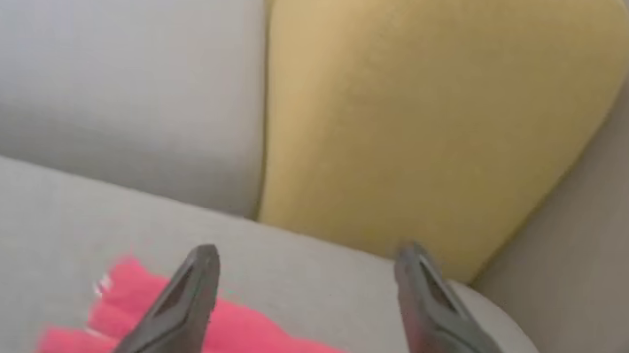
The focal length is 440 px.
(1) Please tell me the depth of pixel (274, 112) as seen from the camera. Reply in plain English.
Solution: Roughly 679 mm.
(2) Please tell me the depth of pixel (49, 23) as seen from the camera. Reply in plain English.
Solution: Roughly 586 mm.
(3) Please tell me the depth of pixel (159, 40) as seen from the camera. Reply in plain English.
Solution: Roughly 690 mm.
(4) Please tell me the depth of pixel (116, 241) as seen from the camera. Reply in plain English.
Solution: Roughly 312 mm.
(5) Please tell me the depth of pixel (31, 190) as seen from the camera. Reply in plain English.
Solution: Roughly 329 mm.
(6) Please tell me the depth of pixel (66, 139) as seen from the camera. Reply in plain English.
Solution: Roughly 484 mm.
